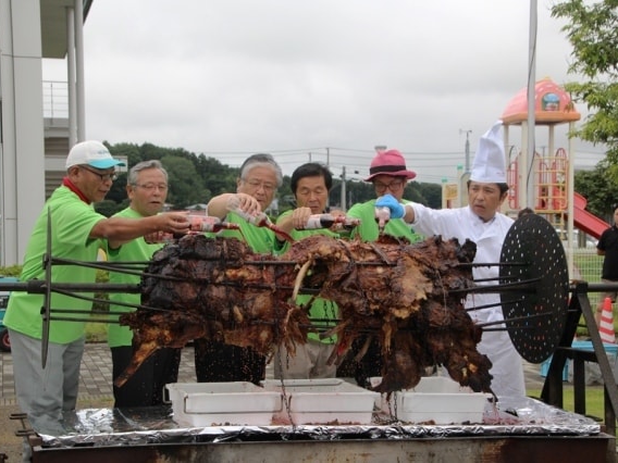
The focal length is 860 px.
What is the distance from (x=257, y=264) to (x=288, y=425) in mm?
664

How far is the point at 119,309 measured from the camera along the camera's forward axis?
16.7 feet

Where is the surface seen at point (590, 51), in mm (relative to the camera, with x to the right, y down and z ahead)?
(4571, -2927, 14096)

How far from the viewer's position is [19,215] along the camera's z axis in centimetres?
1406

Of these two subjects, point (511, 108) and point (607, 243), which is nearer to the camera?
point (607, 243)

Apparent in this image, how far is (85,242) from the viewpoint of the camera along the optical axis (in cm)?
398

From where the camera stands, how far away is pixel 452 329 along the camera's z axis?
3713mm

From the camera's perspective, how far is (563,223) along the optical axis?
62.0ft

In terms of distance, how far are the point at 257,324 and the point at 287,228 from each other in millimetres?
1062

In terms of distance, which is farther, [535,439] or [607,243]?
[607,243]

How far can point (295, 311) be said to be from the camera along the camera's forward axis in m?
3.61

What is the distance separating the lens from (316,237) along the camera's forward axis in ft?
12.4

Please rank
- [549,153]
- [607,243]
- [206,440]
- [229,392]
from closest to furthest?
[206,440] < [229,392] < [607,243] < [549,153]

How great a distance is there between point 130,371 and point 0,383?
240 inches

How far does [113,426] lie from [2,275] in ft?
28.1

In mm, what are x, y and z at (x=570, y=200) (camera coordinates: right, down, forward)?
(5759, -682, 19083)

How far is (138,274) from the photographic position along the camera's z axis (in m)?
3.39

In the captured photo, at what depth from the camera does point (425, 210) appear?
476cm

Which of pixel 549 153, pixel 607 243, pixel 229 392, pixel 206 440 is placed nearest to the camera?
pixel 206 440

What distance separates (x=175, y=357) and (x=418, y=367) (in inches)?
69.6

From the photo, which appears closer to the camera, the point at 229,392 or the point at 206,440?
the point at 206,440

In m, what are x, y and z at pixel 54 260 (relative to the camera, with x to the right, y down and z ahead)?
(-0.98, 0.11, 3.33)

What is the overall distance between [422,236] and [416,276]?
1610 millimetres
